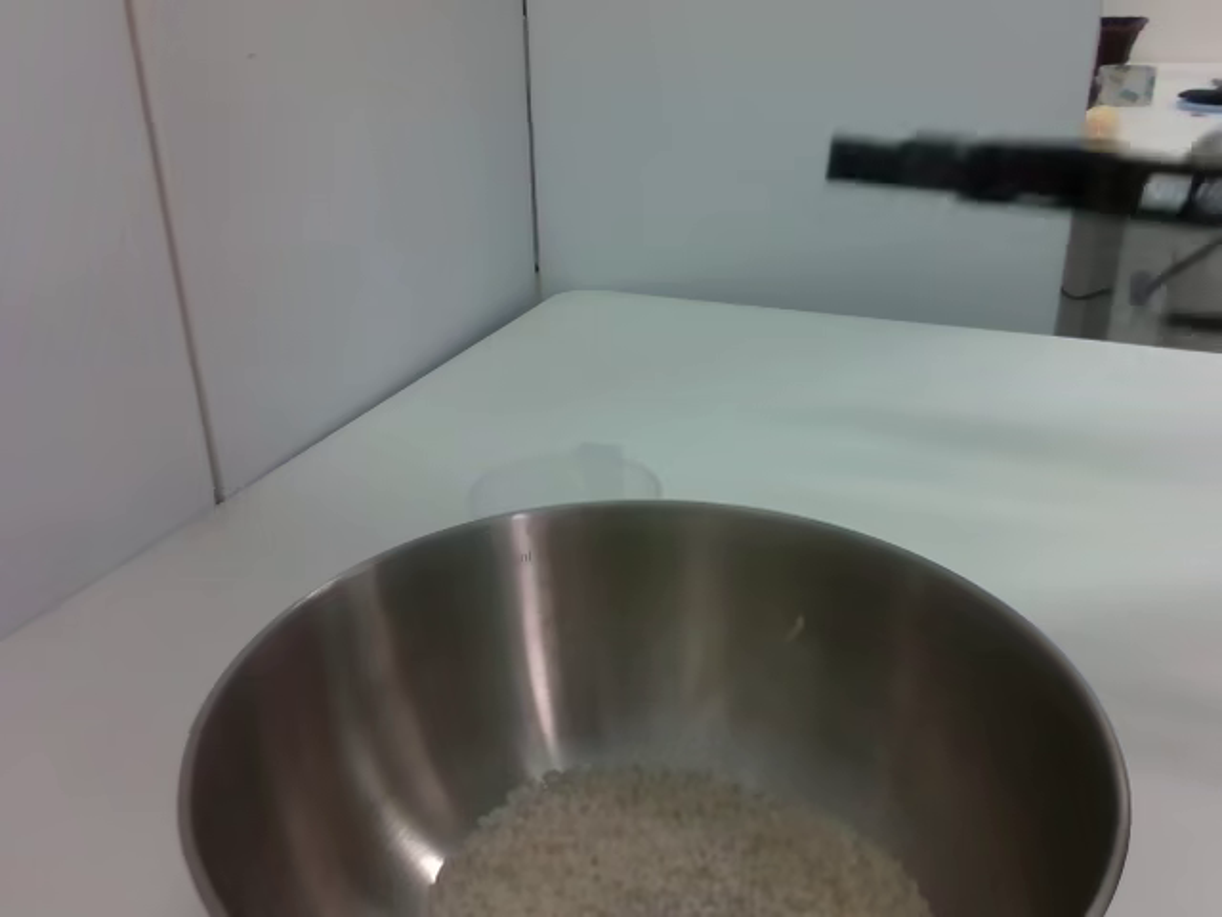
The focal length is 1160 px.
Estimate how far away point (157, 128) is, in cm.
51.8
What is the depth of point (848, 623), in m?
0.369
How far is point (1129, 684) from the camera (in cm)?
43.4
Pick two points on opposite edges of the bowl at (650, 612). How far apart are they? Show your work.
Actual size ≈ 21.7 cm
Edge pixels: (201, 708), (1100, 708)
Size in the image = 1100 - 201 = 899 px
